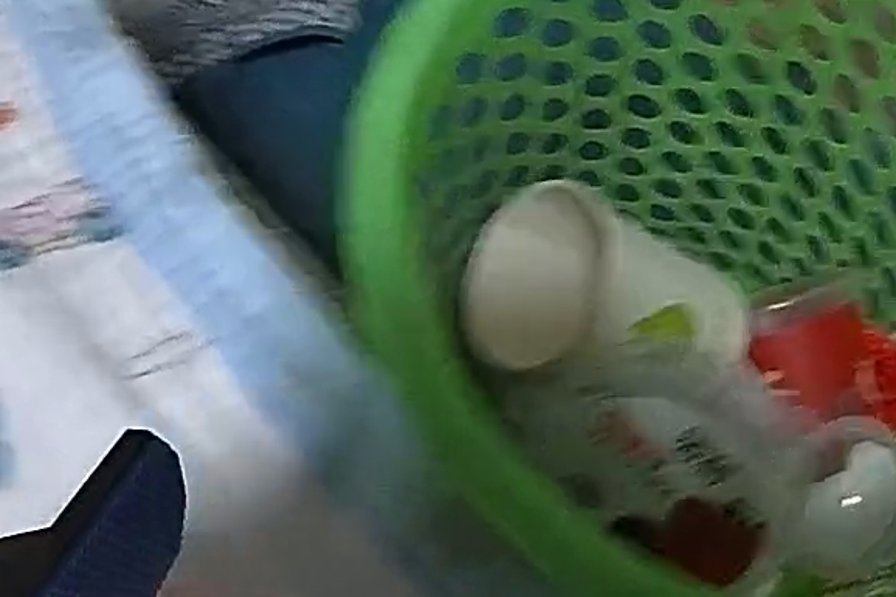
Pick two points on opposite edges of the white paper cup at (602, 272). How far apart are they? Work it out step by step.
Actual size ≈ 4.9 cm
Edges: (600, 195), (605, 350)
Size in pixels = √((605 - 600)² + (350 - 195)²) = 155 px
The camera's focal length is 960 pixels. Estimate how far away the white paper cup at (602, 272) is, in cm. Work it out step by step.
Depth = focal length · actual size / size in pixels = 960 · 4.9 / 155 = 30.3 cm
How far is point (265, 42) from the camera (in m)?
0.717
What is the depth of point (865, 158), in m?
0.399
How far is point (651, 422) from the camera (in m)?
0.281
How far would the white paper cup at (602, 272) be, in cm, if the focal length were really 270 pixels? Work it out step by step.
Depth = focal length · actual size / size in pixels = 270 · 4.9 / 155 = 8.5 cm
